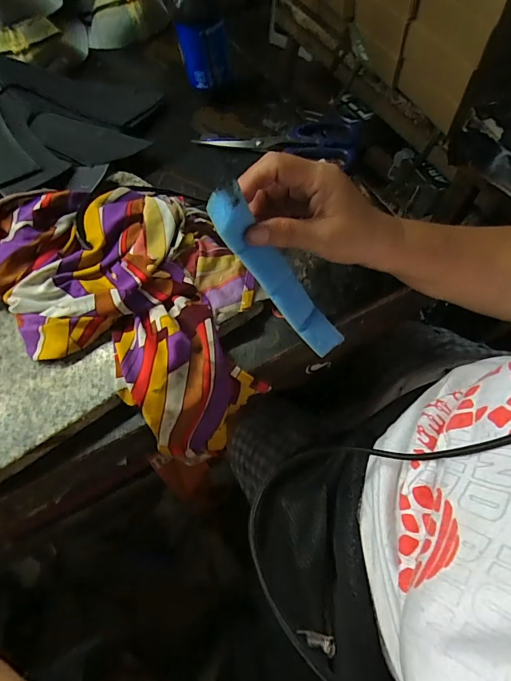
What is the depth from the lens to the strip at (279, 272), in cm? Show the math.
Edge pixels: (215, 190), (328, 354)
Real size across the view ≈ 14.4 cm
Size in pixels = √((328 − 215)² + (354 − 190)²) = 199 px
Focal length ≈ 390 px
Depth = focal length × real size ÷ size in pixels = 390 × 14.4 ÷ 199 = 28.2 cm
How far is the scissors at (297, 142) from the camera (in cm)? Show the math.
Edge pixels: (198, 138), (356, 162)
Real size across the view ≈ 18.6 cm
Size in pixels = √((356 − 198)² + (162 − 138)²) = 160 px
Depth = focal length × real size ÷ size in pixels = 390 × 18.6 ÷ 160 = 45.3 cm
